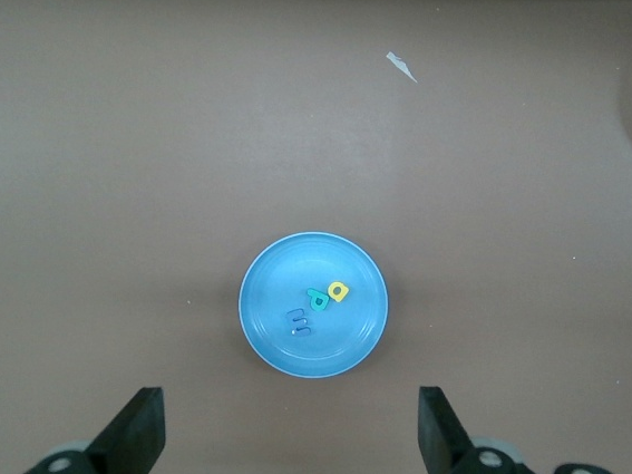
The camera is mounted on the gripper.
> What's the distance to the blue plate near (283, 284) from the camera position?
58.6 centimetres
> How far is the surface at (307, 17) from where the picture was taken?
56.6 centimetres
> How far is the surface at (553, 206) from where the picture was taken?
58.9 centimetres
